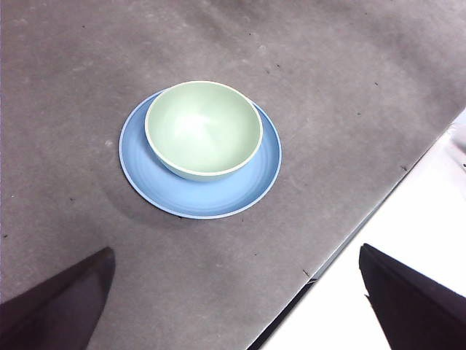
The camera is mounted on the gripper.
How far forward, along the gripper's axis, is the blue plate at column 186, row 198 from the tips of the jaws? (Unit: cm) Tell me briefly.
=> 25.2 centimeters.
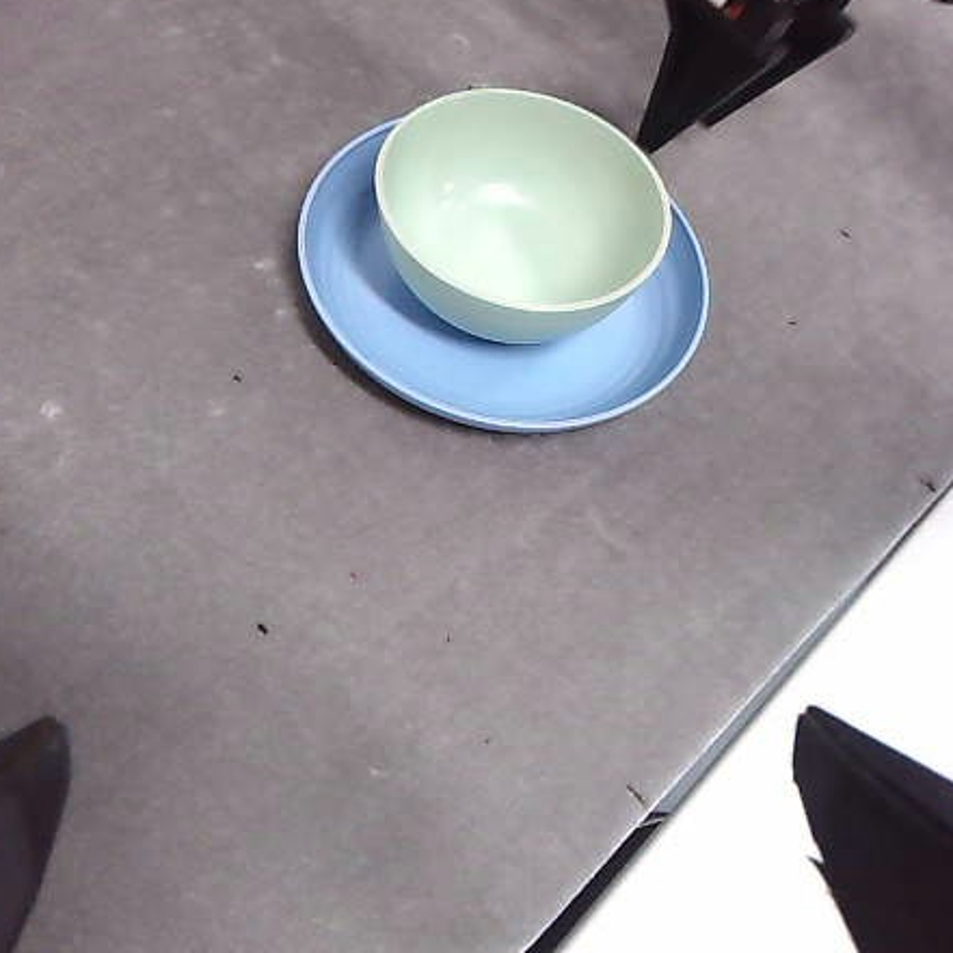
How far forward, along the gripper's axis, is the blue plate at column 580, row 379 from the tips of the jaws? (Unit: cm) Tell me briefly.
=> 34.6 centimeters.
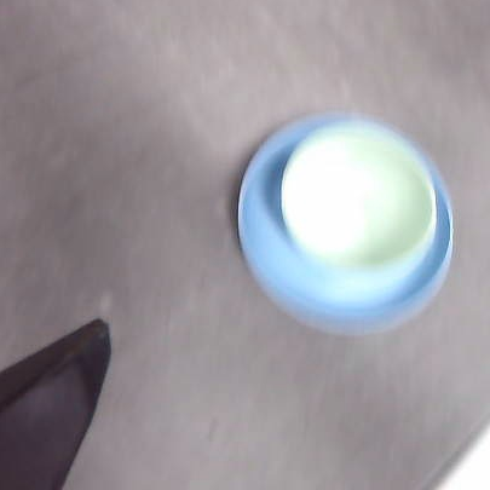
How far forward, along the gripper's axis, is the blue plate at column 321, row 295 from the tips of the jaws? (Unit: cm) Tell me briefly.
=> 31.7 centimeters.
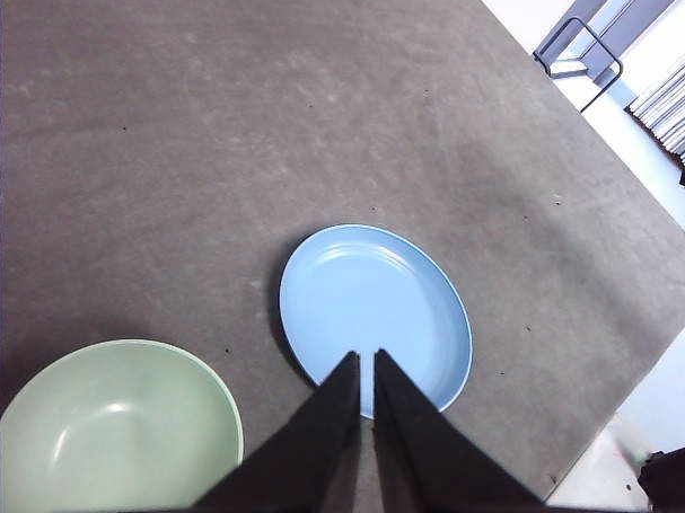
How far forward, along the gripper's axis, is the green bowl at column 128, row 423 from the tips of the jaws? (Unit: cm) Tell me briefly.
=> 18.9 centimeters.
